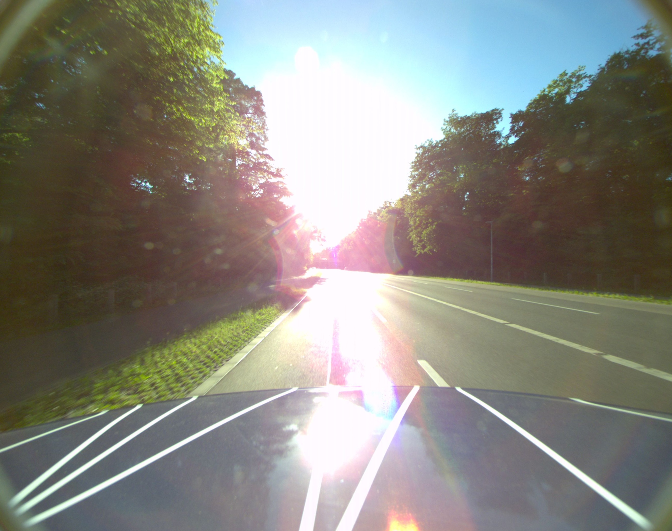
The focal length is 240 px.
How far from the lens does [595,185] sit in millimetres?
15962

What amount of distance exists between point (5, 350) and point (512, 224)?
28.5 m

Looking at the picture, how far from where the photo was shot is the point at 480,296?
11.4 meters

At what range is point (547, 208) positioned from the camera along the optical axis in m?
17.0

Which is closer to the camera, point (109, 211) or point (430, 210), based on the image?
point (109, 211)

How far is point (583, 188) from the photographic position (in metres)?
16.6

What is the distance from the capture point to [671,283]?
1140 cm

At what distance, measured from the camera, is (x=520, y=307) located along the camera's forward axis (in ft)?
27.4

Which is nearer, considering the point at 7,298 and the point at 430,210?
the point at 7,298

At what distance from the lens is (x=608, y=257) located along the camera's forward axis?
1357 cm

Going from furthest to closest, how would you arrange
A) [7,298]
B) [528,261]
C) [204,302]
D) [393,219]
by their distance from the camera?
[393,219]
[528,261]
[204,302]
[7,298]

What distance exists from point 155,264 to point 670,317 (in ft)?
61.7

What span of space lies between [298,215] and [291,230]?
7.72m

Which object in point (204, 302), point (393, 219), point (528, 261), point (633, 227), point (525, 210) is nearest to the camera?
point (204, 302)

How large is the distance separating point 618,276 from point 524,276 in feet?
22.5

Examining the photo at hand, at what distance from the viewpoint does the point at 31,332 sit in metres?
5.93

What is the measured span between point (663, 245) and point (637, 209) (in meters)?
9.68

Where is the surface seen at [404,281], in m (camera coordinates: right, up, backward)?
(6.31, -1.30, -22.05)

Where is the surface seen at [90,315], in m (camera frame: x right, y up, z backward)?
(-8.31, -1.58, -7.94)

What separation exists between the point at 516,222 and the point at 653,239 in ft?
22.1

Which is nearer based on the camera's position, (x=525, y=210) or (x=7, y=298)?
(x=7, y=298)

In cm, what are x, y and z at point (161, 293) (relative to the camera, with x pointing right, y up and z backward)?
(-867, -126, -1161)

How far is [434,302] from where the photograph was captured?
32.4ft
